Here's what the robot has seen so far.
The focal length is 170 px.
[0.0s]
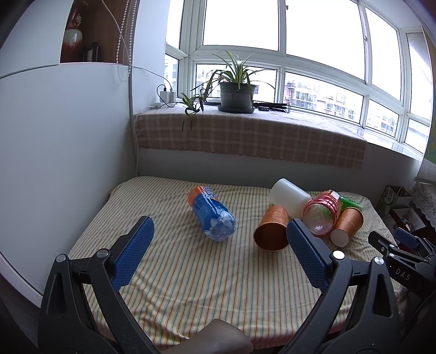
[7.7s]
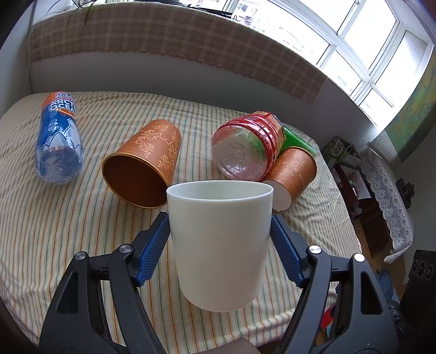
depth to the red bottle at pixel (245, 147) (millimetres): 190
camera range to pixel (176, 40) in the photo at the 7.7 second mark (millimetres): 281
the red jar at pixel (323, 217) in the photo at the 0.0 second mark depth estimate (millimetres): 299
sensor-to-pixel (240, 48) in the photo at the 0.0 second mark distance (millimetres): 979
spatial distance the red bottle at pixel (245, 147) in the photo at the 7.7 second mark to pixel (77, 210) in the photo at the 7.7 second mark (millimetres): 203
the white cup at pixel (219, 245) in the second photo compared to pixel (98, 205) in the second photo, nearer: white cup at pixel (219, 245) in the second photo
